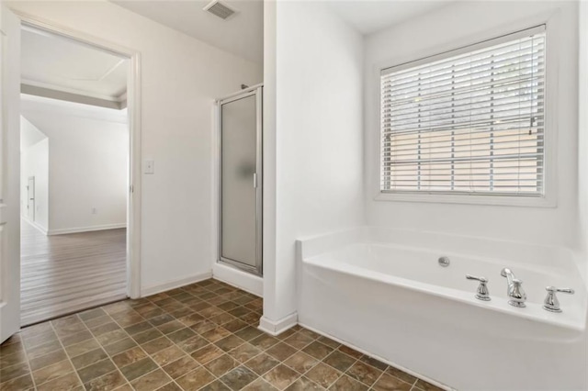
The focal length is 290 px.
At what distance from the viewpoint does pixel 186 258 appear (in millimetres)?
2859

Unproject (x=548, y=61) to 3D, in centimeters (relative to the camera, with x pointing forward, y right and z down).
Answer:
(191, 168, -89)

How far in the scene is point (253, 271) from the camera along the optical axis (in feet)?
8.87

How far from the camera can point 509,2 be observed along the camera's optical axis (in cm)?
204

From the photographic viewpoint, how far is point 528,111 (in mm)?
1994

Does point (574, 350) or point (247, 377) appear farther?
point (247, 377)

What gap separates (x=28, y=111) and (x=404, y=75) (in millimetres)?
6614

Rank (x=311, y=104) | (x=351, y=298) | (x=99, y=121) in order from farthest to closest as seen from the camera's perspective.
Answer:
(x=99, y=121)
(x=311, y=104)
(x=351, y=298)

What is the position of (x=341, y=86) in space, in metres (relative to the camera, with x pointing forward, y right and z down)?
(2.49, 0.41, -0.94)

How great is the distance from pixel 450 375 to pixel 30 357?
2.25m

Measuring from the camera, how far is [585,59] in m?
1.49

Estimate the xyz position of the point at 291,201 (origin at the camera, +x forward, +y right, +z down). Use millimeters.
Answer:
(2035, -16, 42)

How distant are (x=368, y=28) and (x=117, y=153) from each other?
634 cm

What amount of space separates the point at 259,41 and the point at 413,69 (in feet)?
5.20

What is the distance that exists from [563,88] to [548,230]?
0.93 metres

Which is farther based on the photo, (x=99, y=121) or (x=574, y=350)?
(x=99, y=121)

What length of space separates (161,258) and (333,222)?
162cm

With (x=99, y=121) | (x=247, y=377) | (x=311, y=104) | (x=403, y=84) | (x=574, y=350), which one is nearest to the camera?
(x=574, y=350)

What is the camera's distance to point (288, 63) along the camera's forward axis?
6.52 ft

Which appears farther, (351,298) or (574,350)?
(351,298)

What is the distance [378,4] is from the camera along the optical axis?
2.30 metres

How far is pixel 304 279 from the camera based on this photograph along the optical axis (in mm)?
2031

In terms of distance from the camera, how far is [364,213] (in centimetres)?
279
